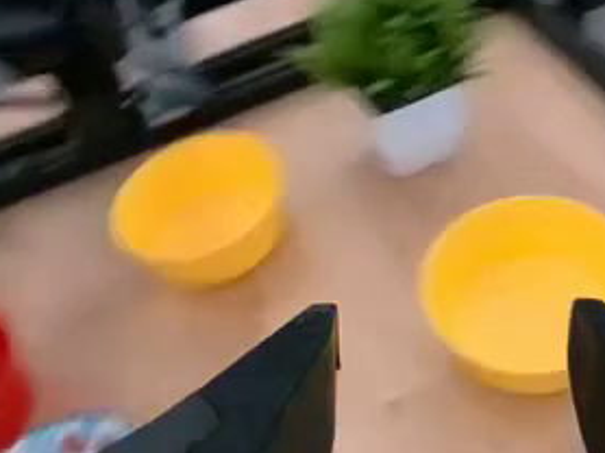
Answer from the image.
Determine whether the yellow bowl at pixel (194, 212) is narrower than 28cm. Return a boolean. true
